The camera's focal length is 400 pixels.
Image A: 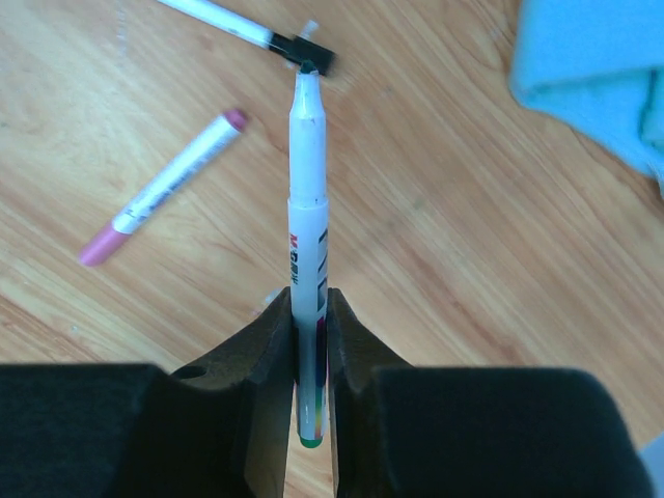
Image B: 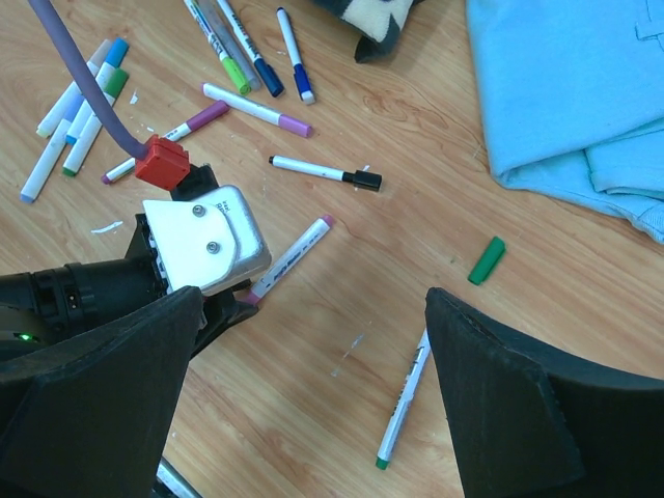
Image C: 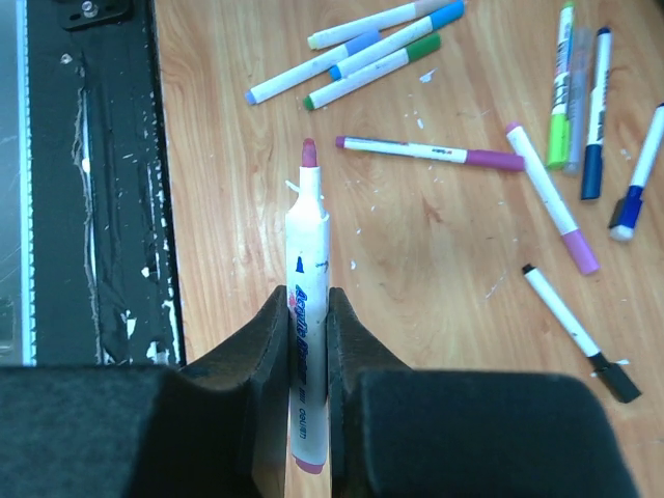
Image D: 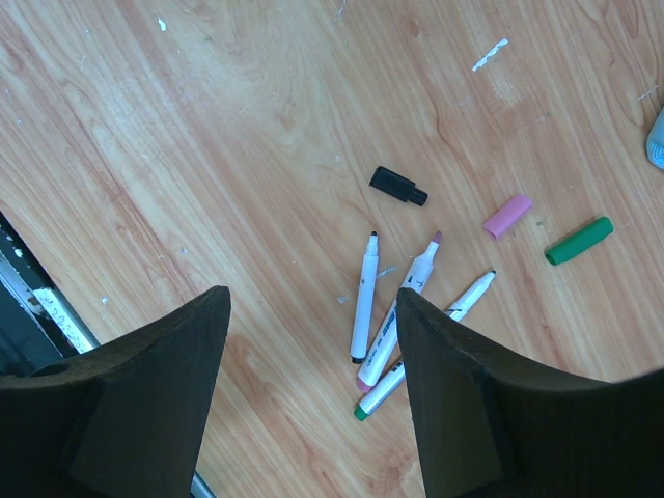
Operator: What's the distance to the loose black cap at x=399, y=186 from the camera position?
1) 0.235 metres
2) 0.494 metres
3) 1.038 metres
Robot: 1
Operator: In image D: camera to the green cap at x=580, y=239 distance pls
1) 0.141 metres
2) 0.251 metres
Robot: 2
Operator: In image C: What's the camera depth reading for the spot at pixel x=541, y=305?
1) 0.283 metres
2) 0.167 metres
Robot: 1
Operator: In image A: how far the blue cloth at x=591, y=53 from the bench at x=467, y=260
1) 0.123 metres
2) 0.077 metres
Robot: 1
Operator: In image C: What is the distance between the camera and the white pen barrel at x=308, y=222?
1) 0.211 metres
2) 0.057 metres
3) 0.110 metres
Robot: 3
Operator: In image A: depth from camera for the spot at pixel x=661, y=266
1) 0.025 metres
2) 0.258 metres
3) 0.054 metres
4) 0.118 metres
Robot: 2
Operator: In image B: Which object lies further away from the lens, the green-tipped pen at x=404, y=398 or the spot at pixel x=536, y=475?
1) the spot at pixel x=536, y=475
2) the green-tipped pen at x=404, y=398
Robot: 2
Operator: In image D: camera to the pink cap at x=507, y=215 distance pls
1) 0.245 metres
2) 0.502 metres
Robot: 1
